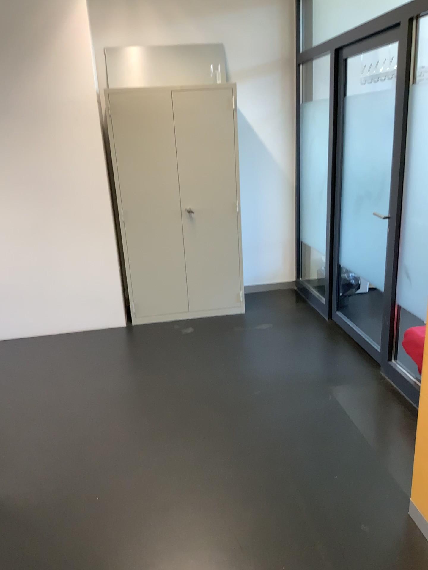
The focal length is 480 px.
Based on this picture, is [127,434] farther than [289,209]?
No

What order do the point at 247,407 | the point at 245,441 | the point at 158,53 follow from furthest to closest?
the point at 158,53 → the point at 247,407 → the point at 245,441

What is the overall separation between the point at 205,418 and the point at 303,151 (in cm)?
273

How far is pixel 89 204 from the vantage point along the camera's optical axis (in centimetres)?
378

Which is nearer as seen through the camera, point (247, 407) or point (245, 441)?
point (245, 441)

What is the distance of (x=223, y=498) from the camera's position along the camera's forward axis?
2.11 m

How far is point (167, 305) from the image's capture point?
4125 mm

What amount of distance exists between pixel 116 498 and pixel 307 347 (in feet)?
6.02

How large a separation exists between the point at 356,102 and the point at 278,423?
288 cm

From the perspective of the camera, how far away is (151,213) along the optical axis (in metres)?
3.86

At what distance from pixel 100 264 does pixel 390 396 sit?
2.41 m

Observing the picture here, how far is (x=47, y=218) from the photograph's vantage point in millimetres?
3754

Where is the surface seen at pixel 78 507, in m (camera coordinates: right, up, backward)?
(-0.60, -1.01, -2.10)

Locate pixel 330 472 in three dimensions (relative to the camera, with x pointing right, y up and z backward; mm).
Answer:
(548, -907, -2229)

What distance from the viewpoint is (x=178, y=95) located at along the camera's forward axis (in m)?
3.62

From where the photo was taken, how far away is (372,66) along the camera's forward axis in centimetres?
332

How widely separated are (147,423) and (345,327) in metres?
1.80

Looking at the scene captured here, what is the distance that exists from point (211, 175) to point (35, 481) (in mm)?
2528

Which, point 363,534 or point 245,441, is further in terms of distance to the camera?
point 245,441

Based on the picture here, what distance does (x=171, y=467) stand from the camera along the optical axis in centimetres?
232

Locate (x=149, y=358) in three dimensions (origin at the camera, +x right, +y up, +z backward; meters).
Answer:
(-0.47, -0.58, -3.47)

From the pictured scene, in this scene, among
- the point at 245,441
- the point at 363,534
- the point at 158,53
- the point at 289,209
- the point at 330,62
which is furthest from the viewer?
the point at 289,209

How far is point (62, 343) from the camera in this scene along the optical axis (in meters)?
3.82
